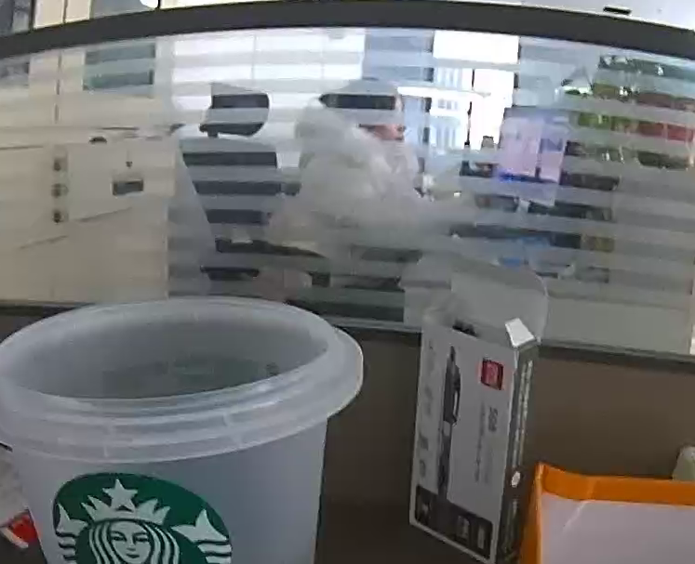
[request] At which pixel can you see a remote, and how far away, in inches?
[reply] This image doesn't seem to have a remote in it.
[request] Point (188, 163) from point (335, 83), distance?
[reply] The 3D distance between point (188, 163) and point (335, 83) comes to 4.6 in.
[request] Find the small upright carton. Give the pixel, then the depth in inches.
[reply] (471, 448), 15.9 in
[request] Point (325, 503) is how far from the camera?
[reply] The camera depth at point (325, 503) is 19.0 in.
